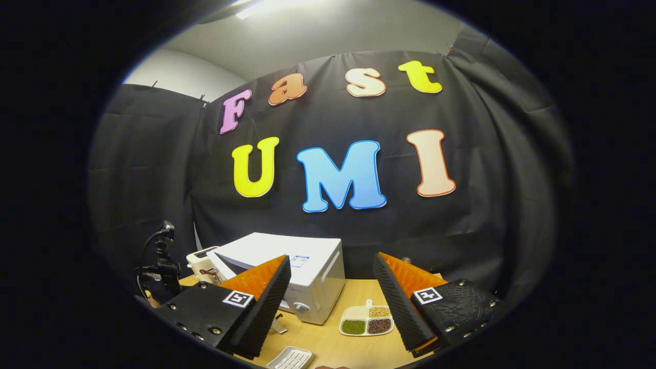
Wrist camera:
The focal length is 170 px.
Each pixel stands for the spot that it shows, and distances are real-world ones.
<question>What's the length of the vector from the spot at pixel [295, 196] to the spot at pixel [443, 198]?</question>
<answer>603 millimeters</answer>
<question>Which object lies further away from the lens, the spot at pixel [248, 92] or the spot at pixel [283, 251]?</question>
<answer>the spot at pixel [248, 92]</answer>
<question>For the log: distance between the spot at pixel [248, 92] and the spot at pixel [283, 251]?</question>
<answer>1011 millimeters</answer>
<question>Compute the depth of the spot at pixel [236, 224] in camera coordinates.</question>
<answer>766 millimeters</answer>
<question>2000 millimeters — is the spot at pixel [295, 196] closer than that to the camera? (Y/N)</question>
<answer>Y</answer>
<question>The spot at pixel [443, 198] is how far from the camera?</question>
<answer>518 millimeters</answer>
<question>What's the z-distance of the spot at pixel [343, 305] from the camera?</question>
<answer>424 millimeters</answer>
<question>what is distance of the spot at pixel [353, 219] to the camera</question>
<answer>619 millimeters</answer>
